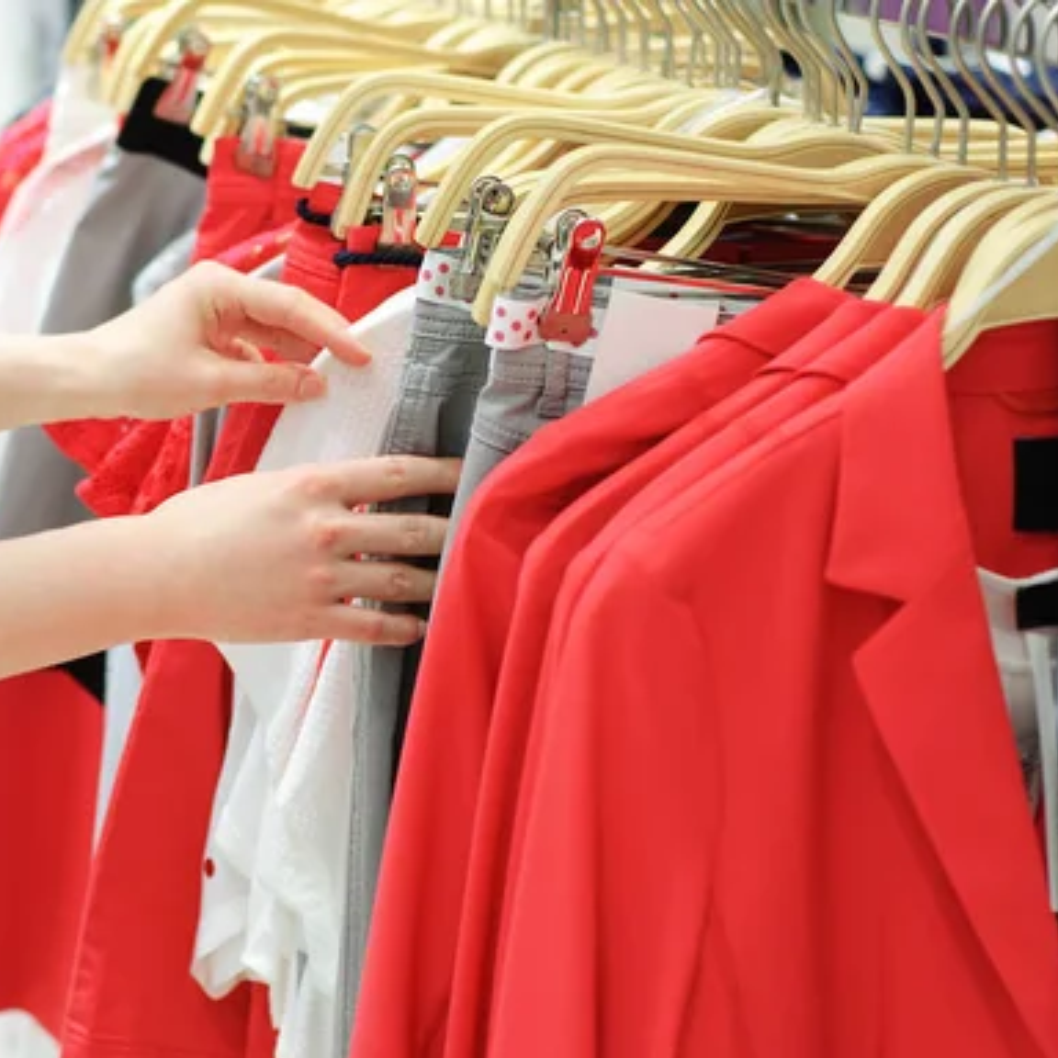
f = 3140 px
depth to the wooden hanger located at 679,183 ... 1.89 m.
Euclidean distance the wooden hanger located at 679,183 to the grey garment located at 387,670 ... 0.35 m.
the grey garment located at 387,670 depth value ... 1.95 m.
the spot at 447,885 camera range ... 1.87 m.
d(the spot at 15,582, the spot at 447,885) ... 0.31 m.
